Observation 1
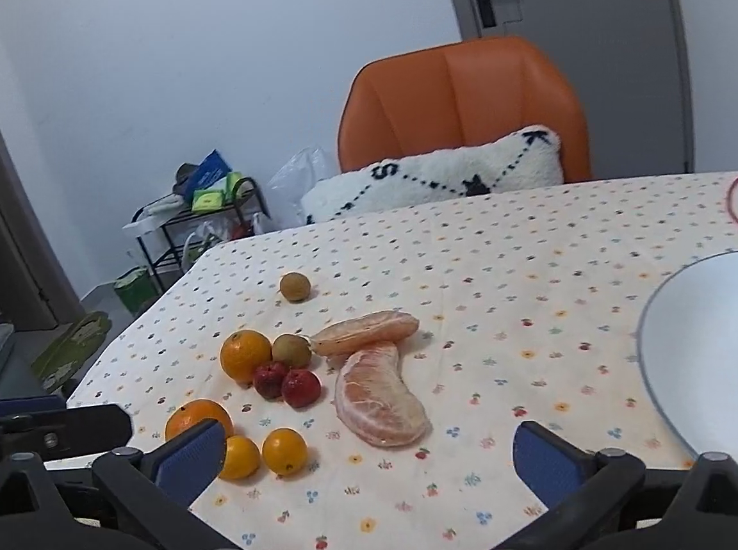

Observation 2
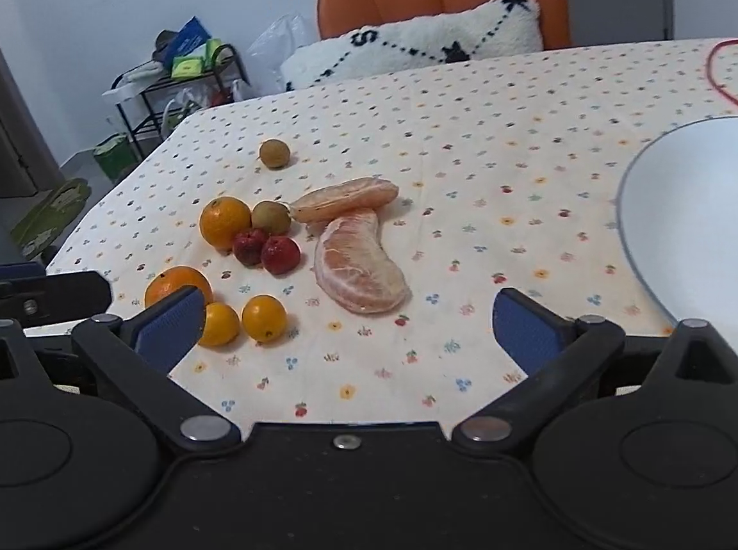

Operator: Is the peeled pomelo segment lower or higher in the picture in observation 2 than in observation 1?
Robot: higher
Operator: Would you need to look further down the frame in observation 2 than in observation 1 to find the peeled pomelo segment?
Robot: no
